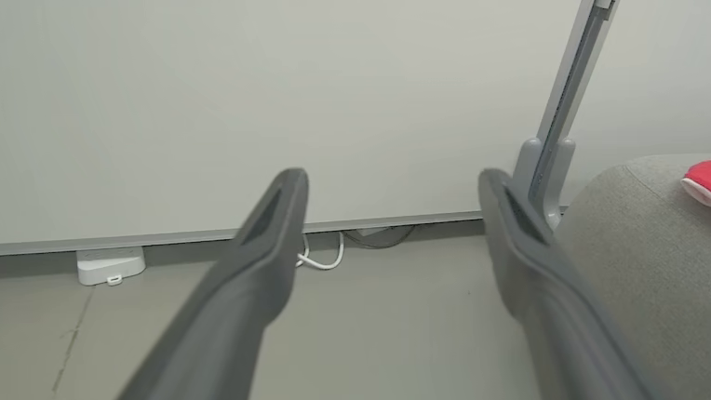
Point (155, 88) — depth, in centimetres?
It's roughly 60.7 centimetres from the lens.
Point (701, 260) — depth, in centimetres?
It's roughly 41.8 centimetres from the lens.
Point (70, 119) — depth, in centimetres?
It's roughly 60.8 centimetres from the lens.
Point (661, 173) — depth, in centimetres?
It's roughly 51.2 centimetres from the lens.
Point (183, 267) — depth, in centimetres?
It's roughly 79.5 centimetres from the lens.
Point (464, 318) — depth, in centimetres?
It's roughly 75.3 centimetres from the lens.
